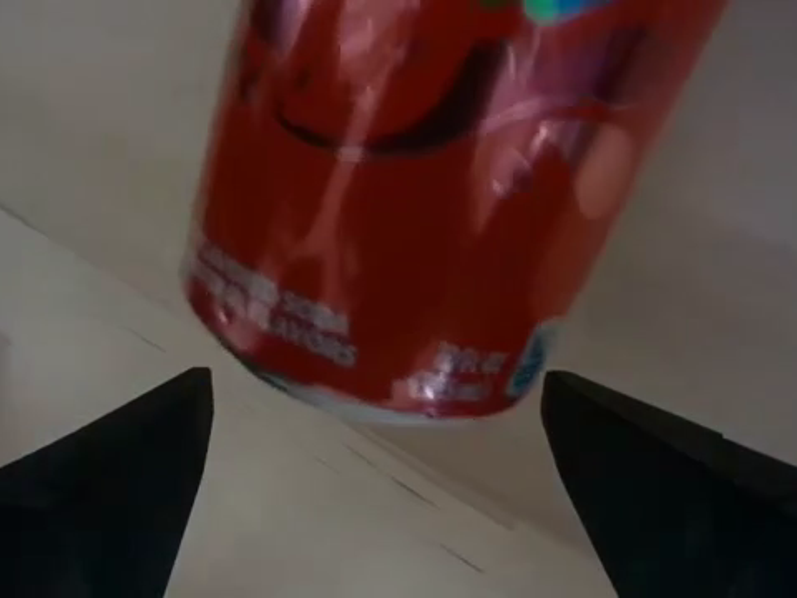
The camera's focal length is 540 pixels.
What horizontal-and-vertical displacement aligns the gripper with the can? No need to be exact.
Right 2 millimetres and up 53 millimetres
